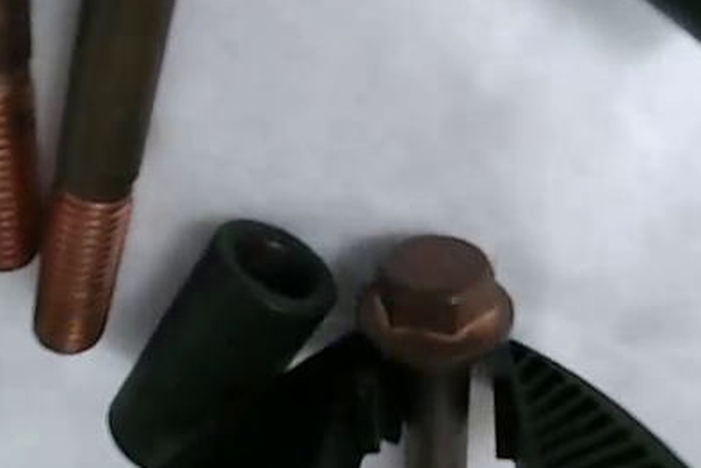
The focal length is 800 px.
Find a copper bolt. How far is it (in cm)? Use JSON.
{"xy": [438, 315], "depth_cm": 10.7}
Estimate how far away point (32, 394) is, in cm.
12.7
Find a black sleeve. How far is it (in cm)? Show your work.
Pixel: (225, 337)
Edge pixels: (163, 319), (268, 383)
Apparent size = sqrt((268 - 163)^2 + (383 - 319)^2) = 123 px
Actual size: about 1.7 cm
Distance = focal length * actual size / apparent size = 800 * 1.7 / 123 = 11.1 cm
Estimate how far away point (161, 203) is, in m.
0.113
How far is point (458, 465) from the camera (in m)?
0.124
